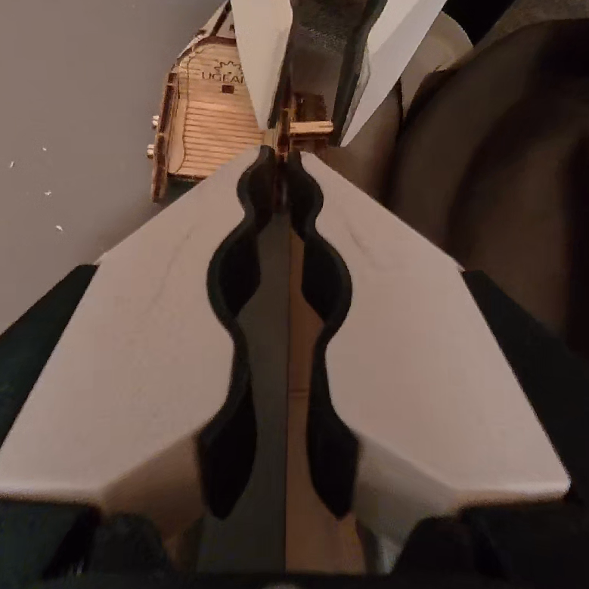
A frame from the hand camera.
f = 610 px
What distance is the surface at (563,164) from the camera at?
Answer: 0.222 meters
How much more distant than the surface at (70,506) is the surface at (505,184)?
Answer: 0.162 meters
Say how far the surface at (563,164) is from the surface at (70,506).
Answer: 0.211 meters
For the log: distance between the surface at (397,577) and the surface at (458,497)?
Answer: 0.014 meters
